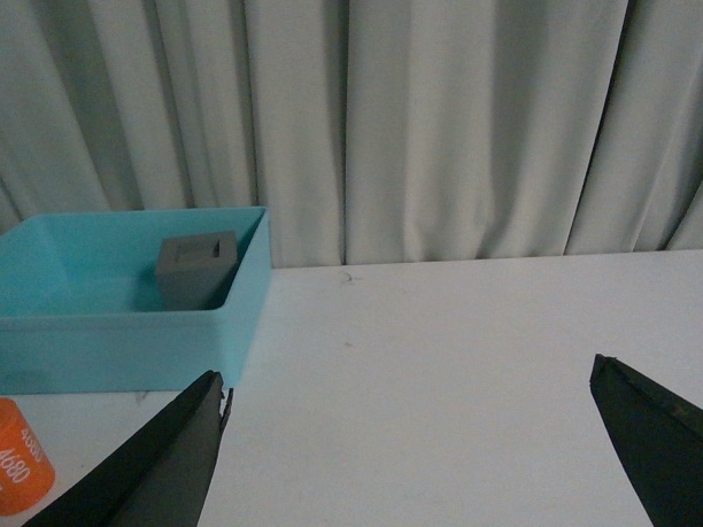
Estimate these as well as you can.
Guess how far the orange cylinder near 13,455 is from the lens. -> roughly 33.1 centimeters
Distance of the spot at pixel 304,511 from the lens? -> roughly 34.8 centimeters
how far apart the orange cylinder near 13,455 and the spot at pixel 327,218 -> roughly 42.3 centimeters
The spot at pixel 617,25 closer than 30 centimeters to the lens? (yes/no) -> no
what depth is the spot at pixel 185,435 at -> roughly 8.0 centimeters
